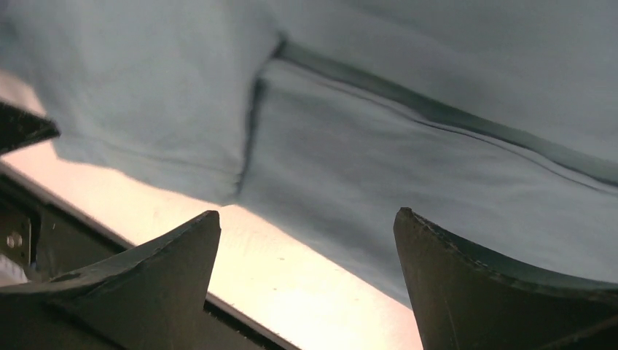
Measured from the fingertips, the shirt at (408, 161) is 7.4cm away.
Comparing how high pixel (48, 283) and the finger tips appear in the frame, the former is lower.
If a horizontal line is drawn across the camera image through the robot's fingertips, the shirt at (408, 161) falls above it.
